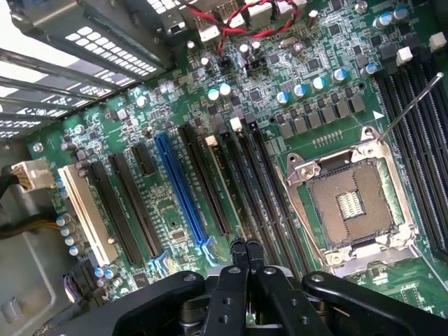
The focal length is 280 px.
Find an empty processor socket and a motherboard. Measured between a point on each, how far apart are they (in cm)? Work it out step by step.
Empty processor socket: at (350, 203), depth ≈ 20.5 cm
Motherboard: at (176, 113), depth ≈ 21.3 cm
Gap in the image plane ≈ 14.8 cm
Depth gap = 21.3 − 20.5 = 0.8 cm
Total distance = √(gap in the image plane² + depth gap²) = √(14.8² + 0.8²) = 14.8 cm
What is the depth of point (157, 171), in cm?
22.1
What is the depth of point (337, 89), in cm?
19.6
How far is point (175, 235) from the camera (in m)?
0.227
